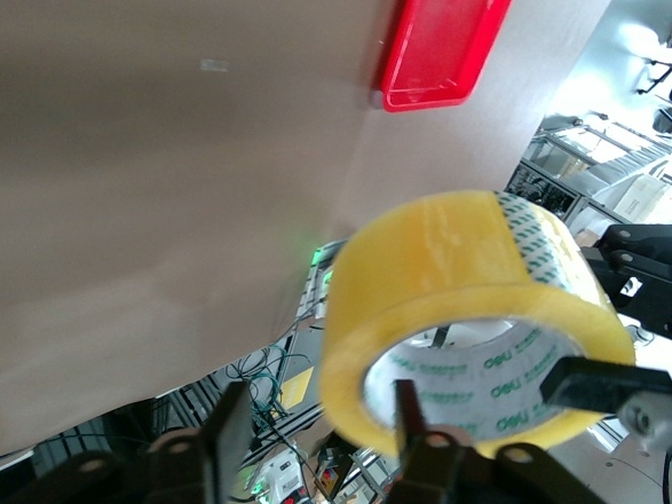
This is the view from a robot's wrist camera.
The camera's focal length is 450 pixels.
Q1. How far should the hand move laterally to line up with the tape? Tell me briefly.
A1. Approximately 5.7 cm right.

Q2. What's the along-axis gap between the gripper tips and the tape? Tell me briefly.
A2. Around 2.7 cm to go.

Q3. Up or down from the gripper's aim in the wrist cam: how far to the tape? Tell me briefly.
A3. Nudge it 3.2 cm up.

